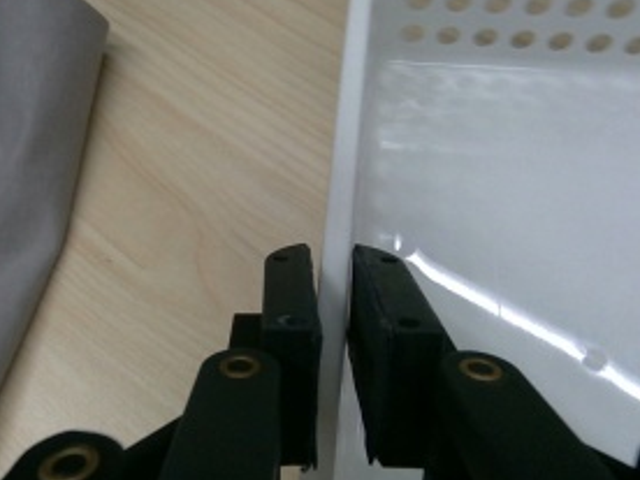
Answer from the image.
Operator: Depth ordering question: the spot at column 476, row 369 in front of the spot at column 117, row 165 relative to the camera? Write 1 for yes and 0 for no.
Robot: 1
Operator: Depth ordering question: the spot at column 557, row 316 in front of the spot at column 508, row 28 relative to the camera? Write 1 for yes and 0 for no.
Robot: 1
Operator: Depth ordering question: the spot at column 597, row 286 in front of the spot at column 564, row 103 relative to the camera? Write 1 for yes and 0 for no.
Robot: 1
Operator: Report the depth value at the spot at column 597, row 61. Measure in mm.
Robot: 204
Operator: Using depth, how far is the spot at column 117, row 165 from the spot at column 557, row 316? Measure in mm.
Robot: 170
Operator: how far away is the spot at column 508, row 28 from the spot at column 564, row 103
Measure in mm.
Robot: 36
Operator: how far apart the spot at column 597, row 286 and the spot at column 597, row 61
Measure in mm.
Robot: 90
